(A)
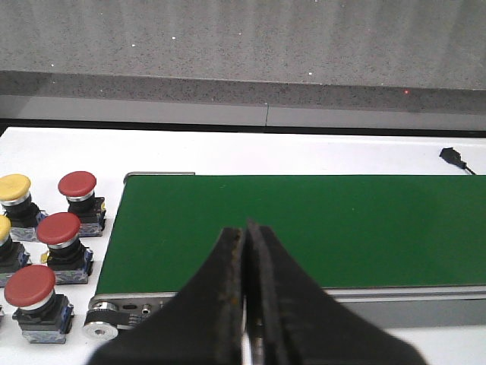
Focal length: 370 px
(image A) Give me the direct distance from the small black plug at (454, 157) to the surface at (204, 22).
Best guess: 50.6 centimetres.
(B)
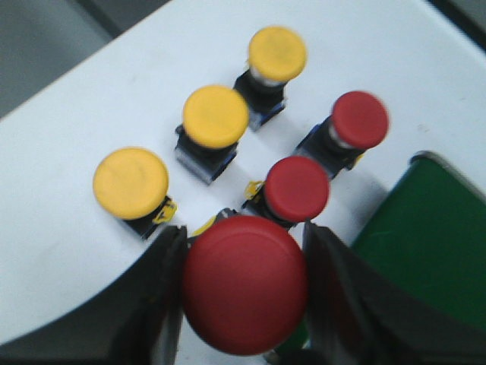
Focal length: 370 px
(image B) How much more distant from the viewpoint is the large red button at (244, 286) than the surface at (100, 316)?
Looks like 3.6 centimetres.
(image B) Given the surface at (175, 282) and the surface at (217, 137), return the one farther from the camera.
The surface at (217, 137) is more distant.
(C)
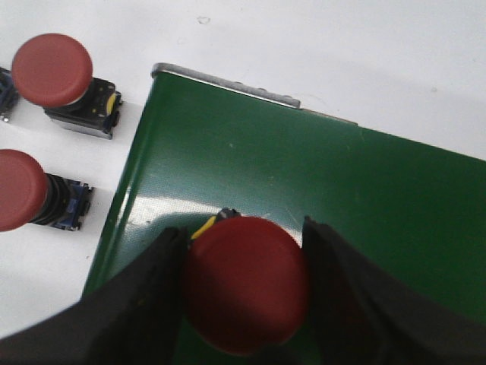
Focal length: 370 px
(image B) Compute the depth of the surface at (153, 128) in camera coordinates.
Somewhere near 28.6 centimetres.
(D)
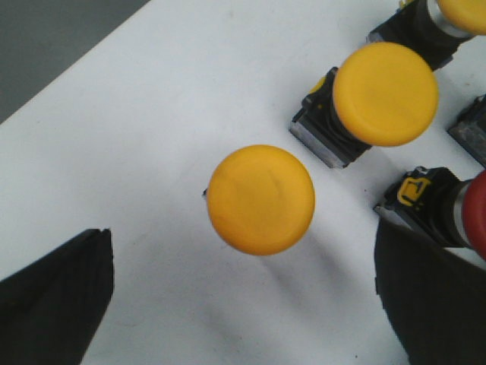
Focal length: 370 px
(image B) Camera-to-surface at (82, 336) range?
Roughly 6.3 centimetres.
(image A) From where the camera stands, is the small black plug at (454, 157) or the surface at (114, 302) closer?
The surface at (114, 302) is nearer.
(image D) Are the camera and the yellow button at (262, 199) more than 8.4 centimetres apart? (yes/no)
Yes
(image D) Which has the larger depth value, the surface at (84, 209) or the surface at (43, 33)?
It's the surface at (43, 33).
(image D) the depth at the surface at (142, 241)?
19.6 centimetres, roughly.
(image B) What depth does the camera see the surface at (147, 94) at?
Estimated at 29.3 centimetres.
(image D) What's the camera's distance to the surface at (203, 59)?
The depth is 20.7 centimetres.
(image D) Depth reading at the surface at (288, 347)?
It's roughly 19.6 centimetres from the lens.
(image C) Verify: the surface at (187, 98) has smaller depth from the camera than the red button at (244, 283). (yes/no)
No
